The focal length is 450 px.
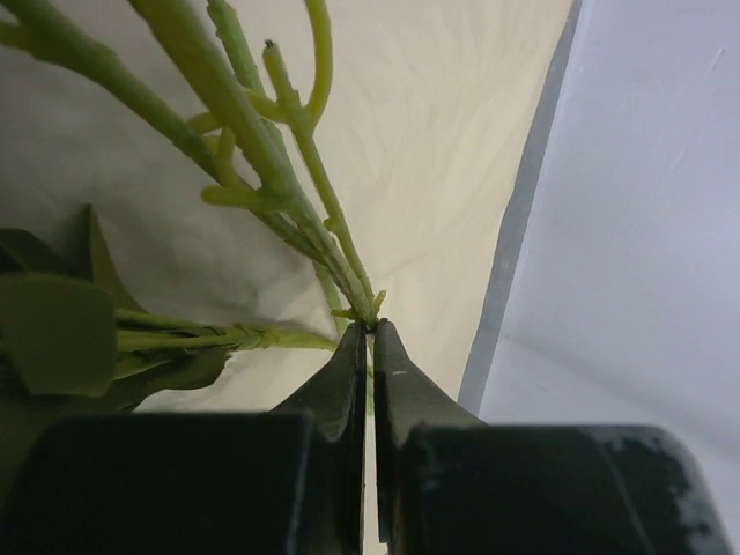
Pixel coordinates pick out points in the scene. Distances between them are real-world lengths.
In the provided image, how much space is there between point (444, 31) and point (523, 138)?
0.14m

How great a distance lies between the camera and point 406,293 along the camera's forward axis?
25.7 cm

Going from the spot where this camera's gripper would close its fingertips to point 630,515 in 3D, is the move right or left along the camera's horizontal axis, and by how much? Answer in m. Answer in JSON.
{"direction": "right", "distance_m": 0.018}

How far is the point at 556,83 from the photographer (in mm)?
373

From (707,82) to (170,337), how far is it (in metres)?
0.42

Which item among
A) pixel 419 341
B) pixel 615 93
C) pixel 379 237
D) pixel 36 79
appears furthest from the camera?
pixel 615 93

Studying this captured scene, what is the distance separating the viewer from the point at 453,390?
46.3 centimetres

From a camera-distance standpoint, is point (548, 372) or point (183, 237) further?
point (548, 372)

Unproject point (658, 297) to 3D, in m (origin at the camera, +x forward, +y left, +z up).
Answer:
(0.492, -0.309, -0.020)

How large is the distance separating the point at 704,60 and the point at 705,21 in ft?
0.09

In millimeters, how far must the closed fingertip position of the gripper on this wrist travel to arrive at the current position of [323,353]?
55

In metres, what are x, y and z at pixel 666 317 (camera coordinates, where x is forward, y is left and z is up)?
(0.503, -0.325, -0.042)

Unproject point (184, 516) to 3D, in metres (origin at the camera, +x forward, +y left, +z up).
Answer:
(0.029, 0.013, -0.015)

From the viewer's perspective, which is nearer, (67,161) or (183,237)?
(67,161)

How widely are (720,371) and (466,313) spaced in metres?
0.34

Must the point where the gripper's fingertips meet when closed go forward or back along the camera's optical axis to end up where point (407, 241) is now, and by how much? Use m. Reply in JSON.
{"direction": "forward", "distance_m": 0.080}

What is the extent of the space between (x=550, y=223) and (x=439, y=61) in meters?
0.38

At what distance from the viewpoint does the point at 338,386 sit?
0.309 ft

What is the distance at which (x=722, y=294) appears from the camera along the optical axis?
1.475 feet

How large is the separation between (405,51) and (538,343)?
56.5 cm

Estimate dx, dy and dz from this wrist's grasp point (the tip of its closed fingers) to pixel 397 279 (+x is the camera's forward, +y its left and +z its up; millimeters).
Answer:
(90, -13, 19)

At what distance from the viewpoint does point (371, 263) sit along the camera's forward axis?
0.20m

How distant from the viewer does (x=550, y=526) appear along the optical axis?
0.03m

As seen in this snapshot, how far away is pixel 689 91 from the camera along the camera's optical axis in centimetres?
35.9

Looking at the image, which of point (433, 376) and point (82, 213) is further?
point (433, 376)

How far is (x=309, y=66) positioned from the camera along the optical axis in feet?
0.41

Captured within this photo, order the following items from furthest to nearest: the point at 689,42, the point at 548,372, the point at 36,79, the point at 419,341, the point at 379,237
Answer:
the point at 548,372 > the point at 689,42 > the point at 419,341 > the point at 379,237 > the point at 36,79
